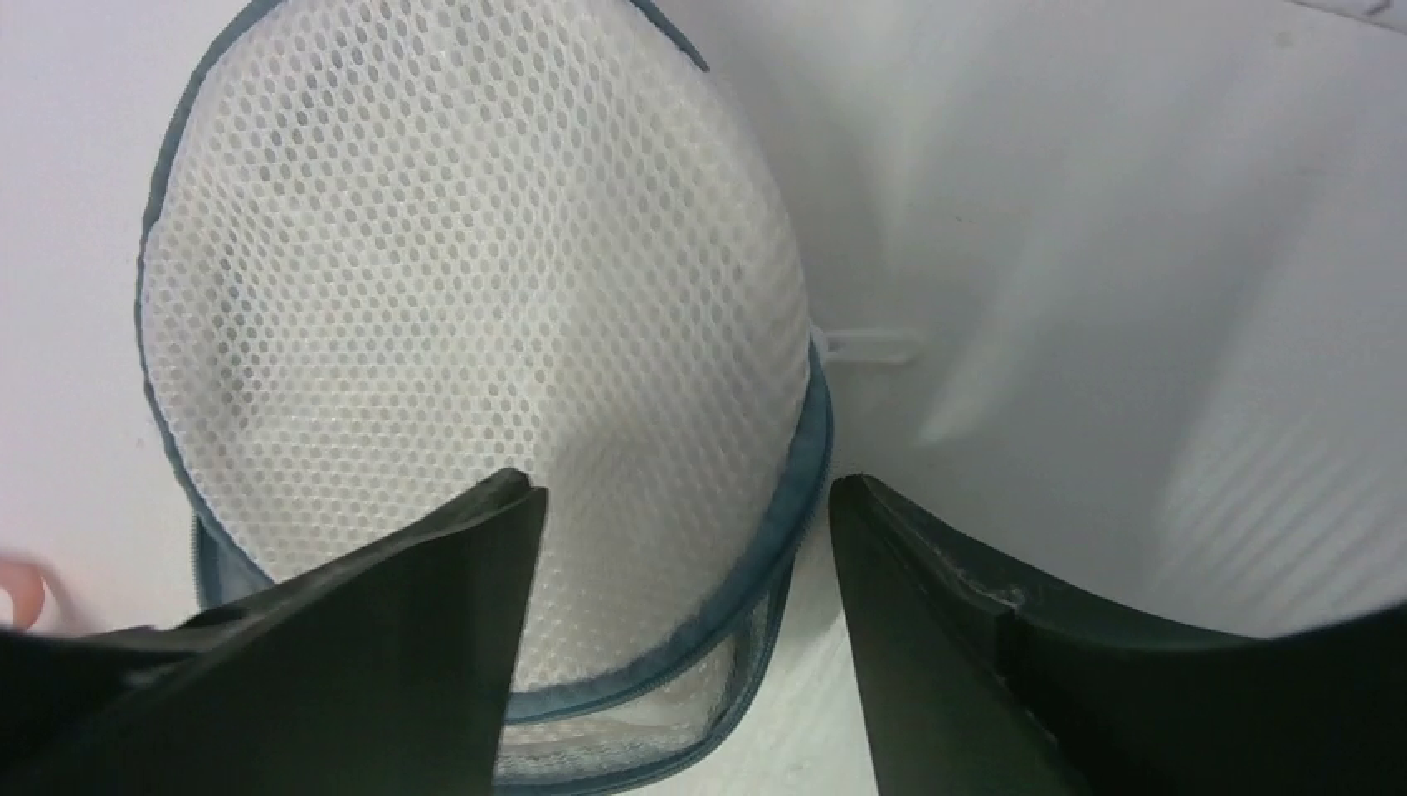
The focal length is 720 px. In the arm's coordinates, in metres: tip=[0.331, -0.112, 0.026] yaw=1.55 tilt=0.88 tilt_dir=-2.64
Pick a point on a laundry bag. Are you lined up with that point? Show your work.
Laundry bag: at (472, 286)
Spot straight below the gripper: (683, 485)
Offset right in the picture ≈ -0.042 m
Offset up in the picture ≈ 0.040 m
Picture right, in the arm's axes = (cos(yaw), sin(yaw)) = (cos(1.55), sin(1.55)) = (0.021, 1.000)
Picture up, in the arm's axes = (-sin(yaw), cos(yaw)) = (-1.000, 0.021)
Move = offset right × picture right + offset up × picture up = -0.042 × (0.021, 1.000) + 0.040 × (-1.000, 0.021) = (-0.041, -0.041) m
Target = tip + move = (0.331, -0.112) + (-0.041, -0.041) = (0.290, -0.153) m
Distance to move = √((-0.041)² + (-0.041)²) = 0.058 m
Lined up (within 0.02 m)? 0.058 ≥ 0.02, so no
